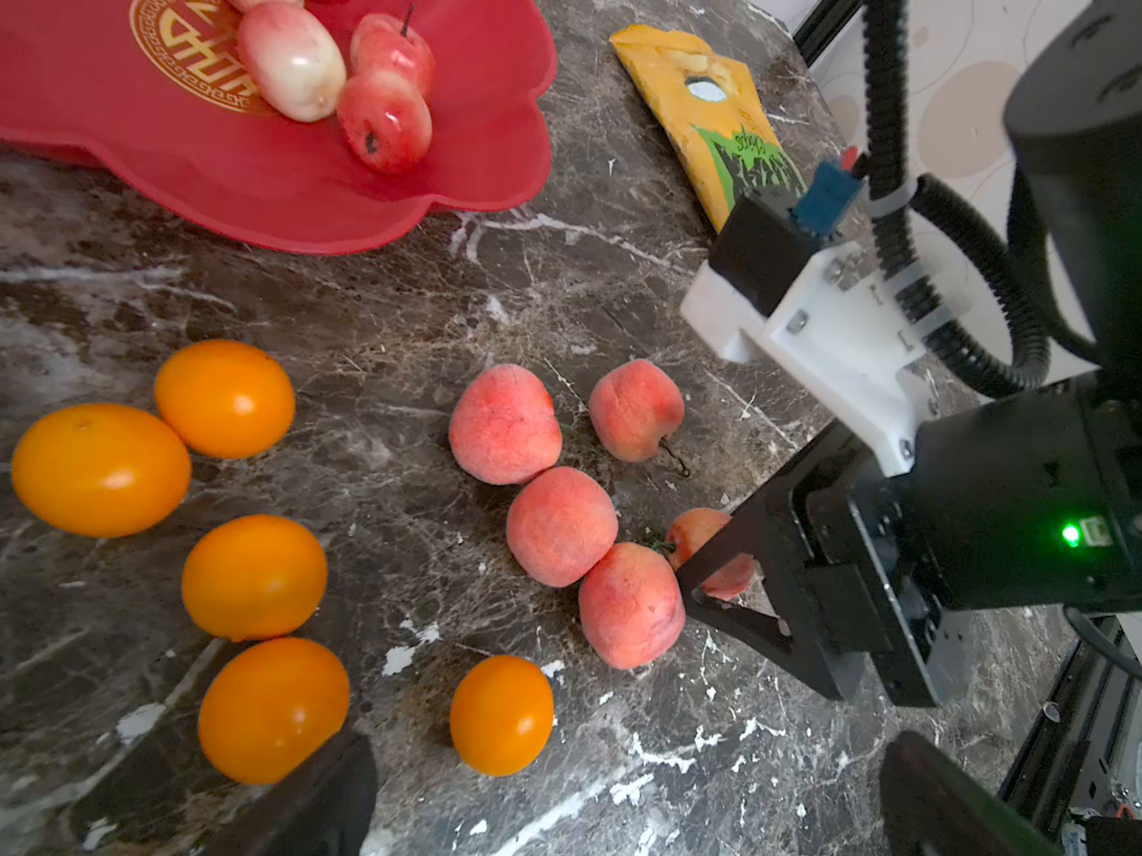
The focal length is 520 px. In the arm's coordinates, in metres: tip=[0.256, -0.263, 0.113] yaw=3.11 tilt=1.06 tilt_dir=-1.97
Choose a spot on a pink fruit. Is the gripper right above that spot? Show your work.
Pink fruit: at (629, 587)
Going straight down, the gripper lands at: (476, 760)
Offset right in the picture: about 0.043 m
Offset up in the picture: about 0.051 m
Picture right, in the arm's axes = (cos(yaw), sin(yaw)) = (cos(3.11), sin(3.11)) = (-1.000, 0.032)
Picture up, in the arm's axes = (-sin(yaw), cos(yaw)) = (-0.032, -1.000)
Move = offset right * picture right + offset up * picture up = 0.043 * (-1.000, 0.032) + 0.051 * (-0.032, -1.000) = (-0.045, -0.050) m
New position = tip + move = (0.256, -0.263) + (-0.045, -0.050) = (0.211, -0.313) m
Length of the move = sqrt((-0.045)^2 + (-0.050)^2) = 0.067 m
Lined up (within 0.02 m)? 0.067 >= 0.02, so no
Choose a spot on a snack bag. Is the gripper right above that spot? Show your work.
Snack bag: at (697, 88)
Going straight down, the gripper lands at: (476, 760)
Offset right in the picture: about 0.108 m
Offset up in the picture: about 0.415 m
Picture right, in the arm's axes = (cos(yaw), sin(yaw)) = (cos(3.11), sin(3.11)) = (-1.000, 0.032)
Picture up, in the arm's axes = (-sin(yaw), cos(yaw)) = (-0.032, -1.000)
Move = offset right * picture right + offset up * picture up = 0.108 * (-1.000, 0.032) + 0.415 * (-0.032, -1.000) = (-0.121, -0.412) m
New position = tip + move = (0.256, -0.263) + (-0.121, -0.412) = (0.135, -0.675) m
Length of the move = sqrt((-0.121)^2 + (-0.412)^2) = 0.429 m
Lined up (within 0.02 m)? 0.429 >= 0.02, so no
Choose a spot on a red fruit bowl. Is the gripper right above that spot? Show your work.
Red fruit bowl: at (116, 82)
Going straight down, the gripper lands at: (476, 760)
Offset right in the picture: about -0.153 m
Offset up in the picture: about 0.199 m
Picture right, in the arm's axes = (cos(yaw), sin(yaw)) = (cos(3.11), sin(3.11)) = (-1.000, 0.032)
Picture up, in the arm's axes = (-sin(yaw), cos(yaw)) = (-0.032, -1.000)
Move = offset right * picture right + offset up * picture up = -0.153 * (-1.000, 0.032) + 0.199 * (-0.032, -1.000) = (0.147, -0.204) m
New position = tip + move = (0.256, -0.263) + (0.147, -0.204) = (0.403, -0.467) m
Length of the move = sqrt(0.147^2 + (-0.204)^2) = 0.251 m
Lined up (within 0.02 m)? 0.251 >= 0.02, so no
